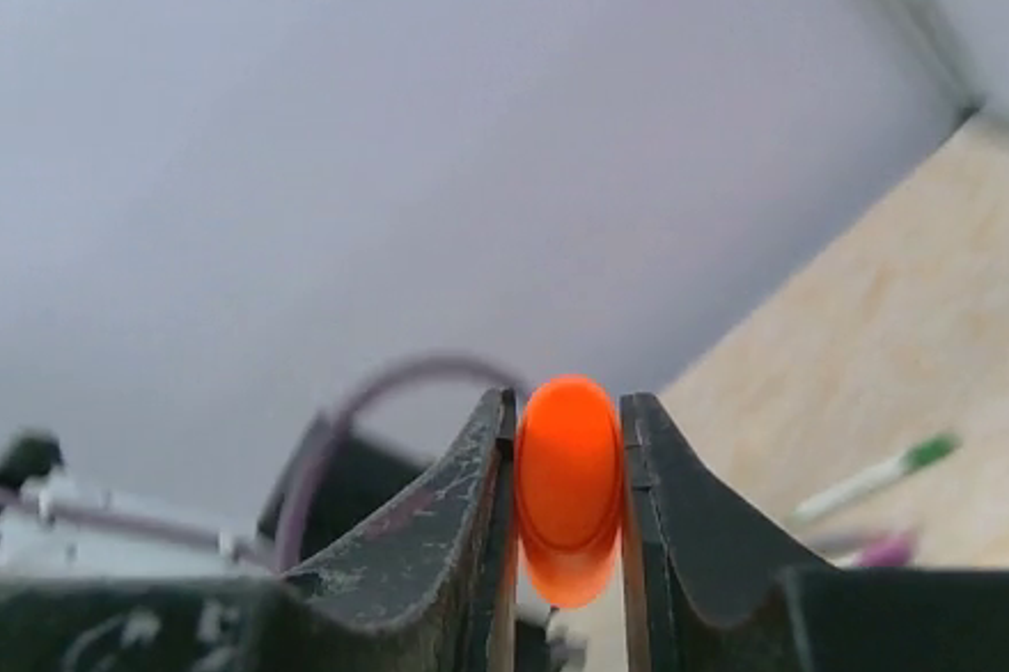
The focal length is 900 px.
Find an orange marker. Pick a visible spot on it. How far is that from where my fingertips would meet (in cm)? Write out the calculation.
Where the fingertips would meet: pixel (582, 402), depth ≈ 14.9 cm
Orange marker: pixel (567, 450), depth ≈ 12.6 cm
Forward = object depth - fingertip depth = 12.6 - 14.9 = -2.3 cm
Right of the fingertips ≈ -0.2 cm
Down from the fingertips ≈ 0.4 cm
Distance = √(forward² + right² + down²) = √((-2.3)² + (-0.2)² + 0.4²) = 2.3 cm
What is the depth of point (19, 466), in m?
0.485
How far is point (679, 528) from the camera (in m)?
0.088
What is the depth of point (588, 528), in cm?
12.2
